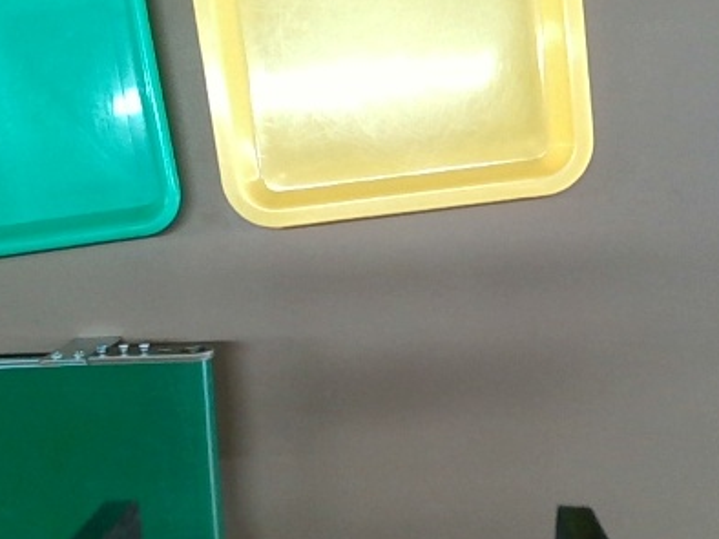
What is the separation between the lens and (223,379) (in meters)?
0.55

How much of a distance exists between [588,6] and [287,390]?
363 millimetres

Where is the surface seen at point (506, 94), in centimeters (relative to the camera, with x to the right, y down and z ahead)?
(10.8, -12.8, 51.1)

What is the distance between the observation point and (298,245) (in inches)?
21.05

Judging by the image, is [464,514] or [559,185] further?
[464,514]

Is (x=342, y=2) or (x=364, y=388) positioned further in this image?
(x=364, y=388)

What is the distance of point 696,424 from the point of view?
0.55 metres

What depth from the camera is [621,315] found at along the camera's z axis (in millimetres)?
533

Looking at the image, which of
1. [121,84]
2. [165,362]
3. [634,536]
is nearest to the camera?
[165,362]

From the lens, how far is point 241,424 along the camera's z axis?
0.56 metres

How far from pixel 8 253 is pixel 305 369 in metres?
0.23

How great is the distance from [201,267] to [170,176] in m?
0.07

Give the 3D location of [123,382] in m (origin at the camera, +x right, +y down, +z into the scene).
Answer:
(-0.159, 0.077, 0.487)

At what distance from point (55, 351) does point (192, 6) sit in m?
0.26

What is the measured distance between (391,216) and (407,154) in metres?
0.05

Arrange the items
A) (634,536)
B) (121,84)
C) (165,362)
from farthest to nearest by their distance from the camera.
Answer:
(634,536)
(121,84)
(165,362)

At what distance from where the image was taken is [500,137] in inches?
20.34

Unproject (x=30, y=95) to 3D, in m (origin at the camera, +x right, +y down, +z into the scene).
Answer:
(-0.239, -0.126, 0.525)

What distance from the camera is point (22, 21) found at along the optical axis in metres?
0.52

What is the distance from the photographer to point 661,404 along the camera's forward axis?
54.3cm

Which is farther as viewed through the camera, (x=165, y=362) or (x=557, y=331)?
(x=557, y=331)

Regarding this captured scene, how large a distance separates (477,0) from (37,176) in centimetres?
34.7

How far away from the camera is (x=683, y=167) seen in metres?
0.51
